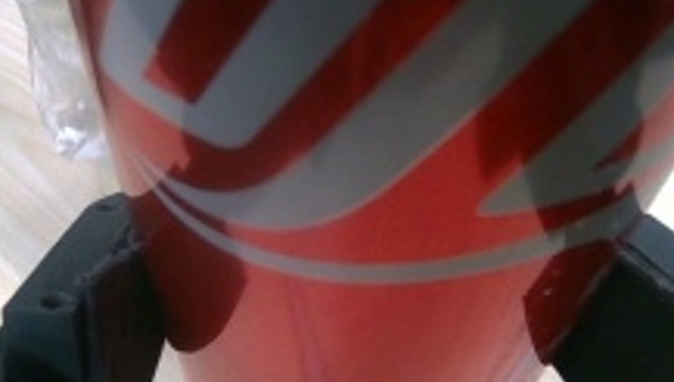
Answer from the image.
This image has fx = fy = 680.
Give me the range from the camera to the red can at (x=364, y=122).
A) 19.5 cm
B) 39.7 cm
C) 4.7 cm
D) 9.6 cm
C

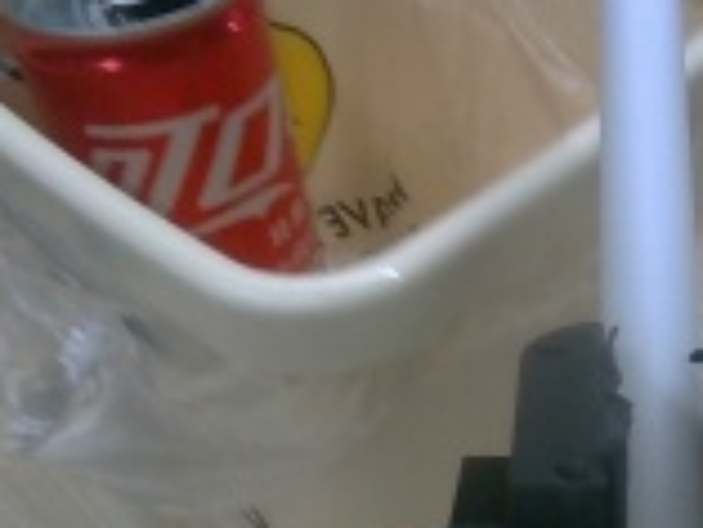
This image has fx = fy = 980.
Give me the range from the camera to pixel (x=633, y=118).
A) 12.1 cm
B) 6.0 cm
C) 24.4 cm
A

